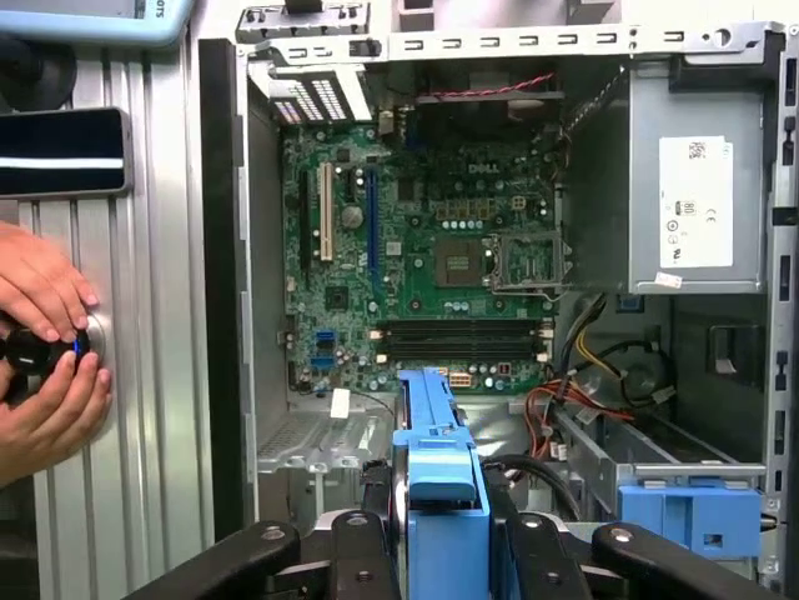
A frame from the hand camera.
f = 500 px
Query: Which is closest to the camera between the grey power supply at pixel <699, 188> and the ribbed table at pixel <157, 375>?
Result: the grey power supply
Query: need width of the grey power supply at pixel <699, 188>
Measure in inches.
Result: 5.5 in
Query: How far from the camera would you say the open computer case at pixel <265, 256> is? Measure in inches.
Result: 16.0 in
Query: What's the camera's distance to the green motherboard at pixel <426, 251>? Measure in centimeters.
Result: 44.5 cm
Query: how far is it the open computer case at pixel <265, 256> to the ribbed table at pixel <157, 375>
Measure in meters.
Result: 0.185 m
